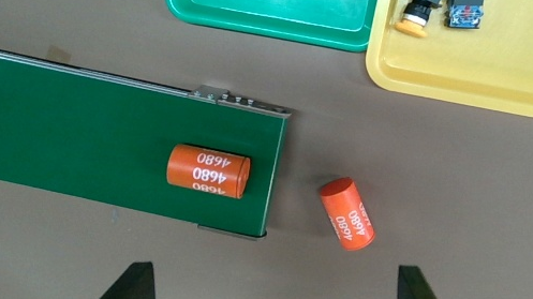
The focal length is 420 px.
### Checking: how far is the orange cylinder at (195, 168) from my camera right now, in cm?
Looks like 45.0 cm.

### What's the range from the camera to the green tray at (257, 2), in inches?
Roughly 19.4 in.

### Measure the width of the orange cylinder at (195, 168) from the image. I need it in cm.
4.6 cm, roughly.

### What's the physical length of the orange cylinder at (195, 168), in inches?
My estimate is 3.4 in.

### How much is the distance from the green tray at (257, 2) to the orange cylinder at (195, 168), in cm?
They're about 20.7 cm apart.

